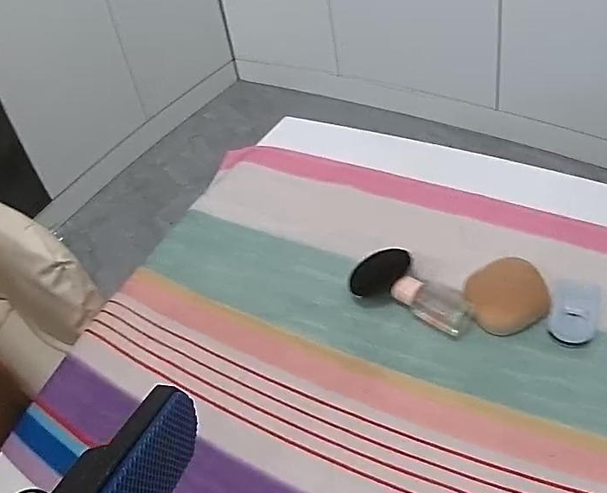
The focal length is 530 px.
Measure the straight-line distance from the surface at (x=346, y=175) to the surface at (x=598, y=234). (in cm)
I get 25.1cm.
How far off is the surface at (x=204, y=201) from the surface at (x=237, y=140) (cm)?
Best guess: 95.2cm.
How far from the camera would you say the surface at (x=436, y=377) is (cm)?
That's 35.7cm.
